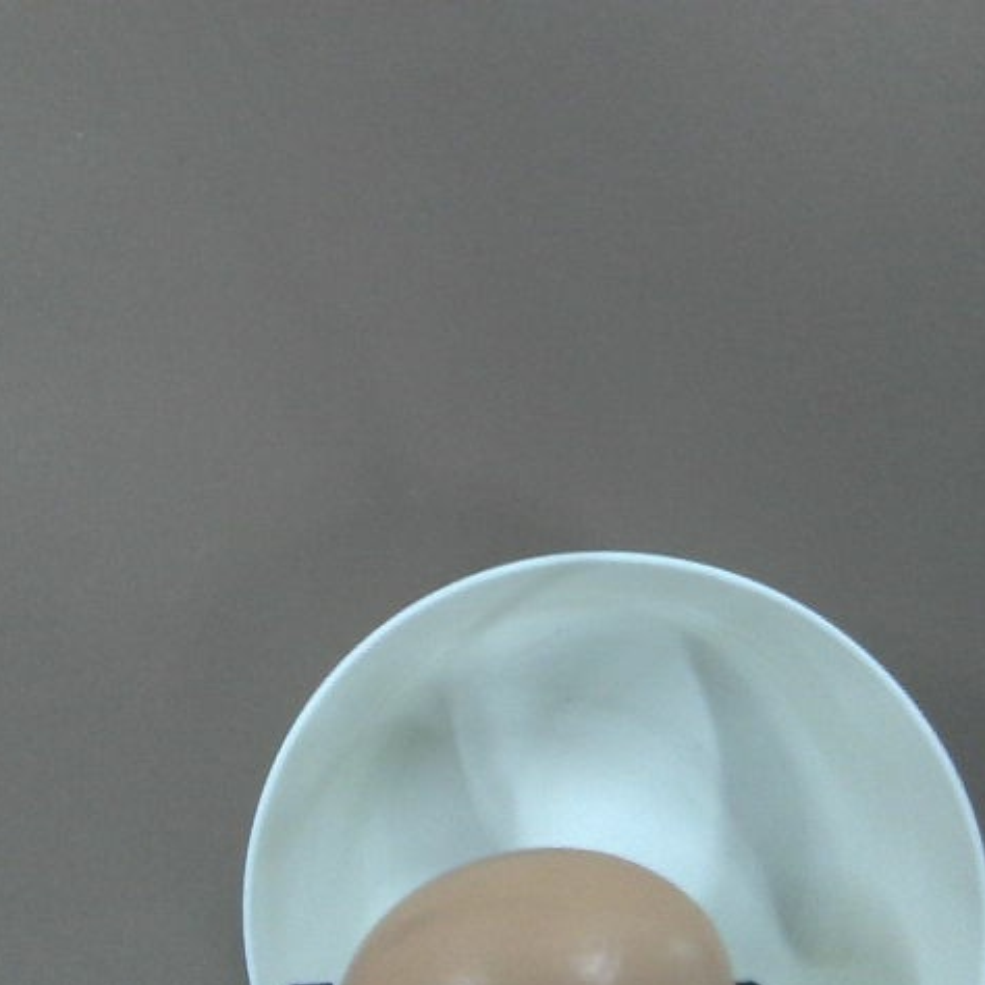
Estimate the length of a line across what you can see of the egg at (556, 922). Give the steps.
Physical span ~ 5.2 cm
Endpoints: (379, 922), (711, 922)
Apparent span = 711 - 379 = 332 px
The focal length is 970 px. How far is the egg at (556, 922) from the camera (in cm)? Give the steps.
Depth = focal length * physical span / apparent span = 970 * 5.2 / 332 = 15.2 cm
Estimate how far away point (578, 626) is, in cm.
19.5
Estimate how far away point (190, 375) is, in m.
0.216
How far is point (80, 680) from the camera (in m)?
0.214
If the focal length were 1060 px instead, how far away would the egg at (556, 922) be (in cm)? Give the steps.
Depth = focal length * physical span / apparent span = 1060 * 5.2 / 332 = 16.6 cm
